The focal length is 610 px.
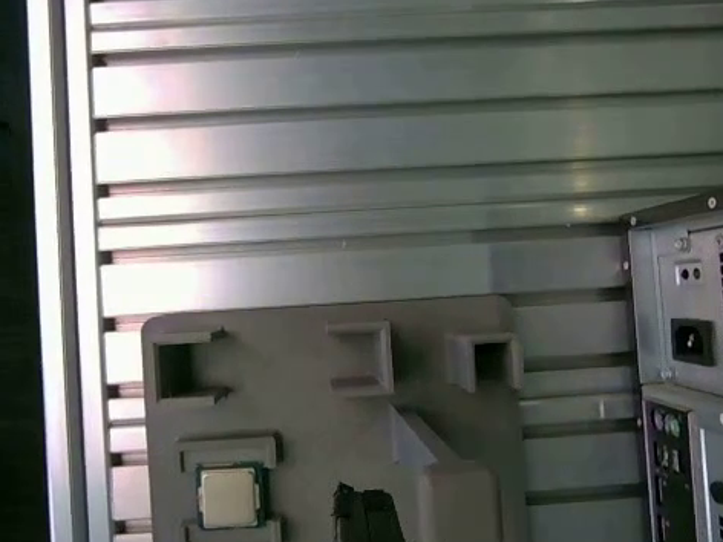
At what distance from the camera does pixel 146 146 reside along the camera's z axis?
358 mm

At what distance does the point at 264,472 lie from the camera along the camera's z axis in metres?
0.341

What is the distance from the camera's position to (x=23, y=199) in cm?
117.6

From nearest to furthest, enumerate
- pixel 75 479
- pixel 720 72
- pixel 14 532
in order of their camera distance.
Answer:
pixel 75 479, pixel 720 72, pixel 14 532

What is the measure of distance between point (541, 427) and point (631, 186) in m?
0.158

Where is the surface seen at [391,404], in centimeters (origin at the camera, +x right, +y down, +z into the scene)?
(1.7, 7.8, 35.5)

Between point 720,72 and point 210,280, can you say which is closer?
point 210,280

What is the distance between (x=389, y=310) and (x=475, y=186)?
0.092 meters

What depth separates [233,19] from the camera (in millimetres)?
366

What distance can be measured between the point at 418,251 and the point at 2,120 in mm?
1151

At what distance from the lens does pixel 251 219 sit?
1.185ft

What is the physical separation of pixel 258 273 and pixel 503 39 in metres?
0.208

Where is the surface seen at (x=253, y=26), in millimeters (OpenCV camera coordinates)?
(-66, -149, 366)

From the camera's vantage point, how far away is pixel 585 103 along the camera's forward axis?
384 mm

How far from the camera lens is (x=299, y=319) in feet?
1.164

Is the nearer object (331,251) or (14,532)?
(331,251)

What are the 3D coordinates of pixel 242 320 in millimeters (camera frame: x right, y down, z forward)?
(-70, 29, 353)

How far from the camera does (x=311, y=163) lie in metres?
0.365

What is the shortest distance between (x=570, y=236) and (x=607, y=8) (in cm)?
14.5

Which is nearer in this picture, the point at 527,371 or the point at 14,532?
the point at 527,371

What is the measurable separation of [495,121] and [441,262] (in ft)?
0.304

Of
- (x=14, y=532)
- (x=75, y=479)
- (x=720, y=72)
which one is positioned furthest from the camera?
(x=14, y=532)

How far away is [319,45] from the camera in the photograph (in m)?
0.369
